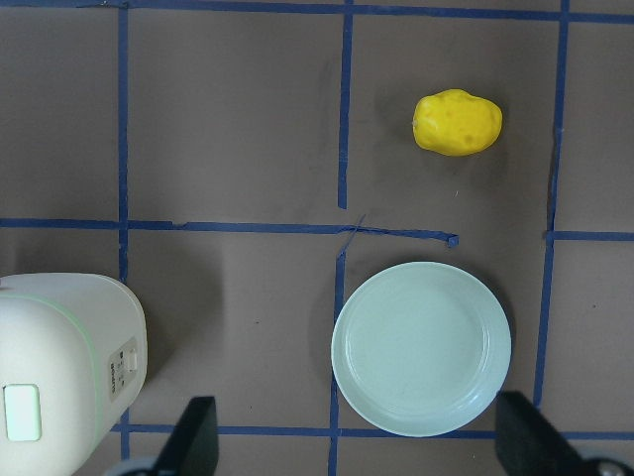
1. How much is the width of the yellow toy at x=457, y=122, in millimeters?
roughly 90 millimeters
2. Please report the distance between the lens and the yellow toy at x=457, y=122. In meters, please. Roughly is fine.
Around 0.45 meters.
